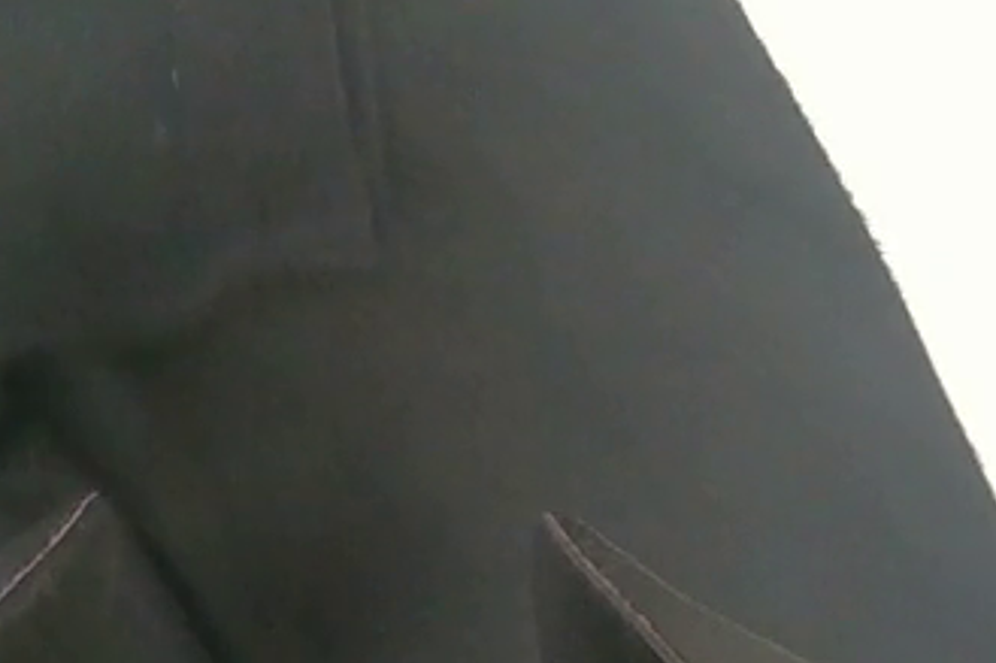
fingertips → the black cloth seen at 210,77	2.7 inches
